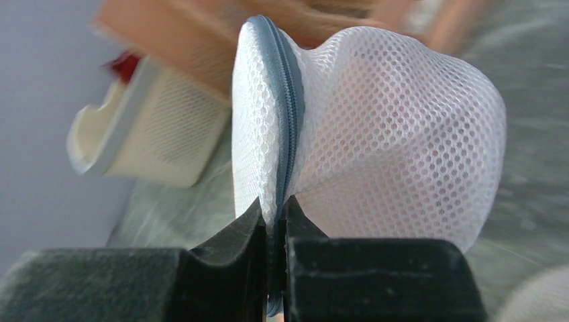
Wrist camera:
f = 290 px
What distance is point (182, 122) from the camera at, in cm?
52.5
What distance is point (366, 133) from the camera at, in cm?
13.5
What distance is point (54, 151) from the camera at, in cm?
70.1
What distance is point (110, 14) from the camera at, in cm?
38.2
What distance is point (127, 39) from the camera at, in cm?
37.5
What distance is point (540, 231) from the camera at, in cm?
23.8
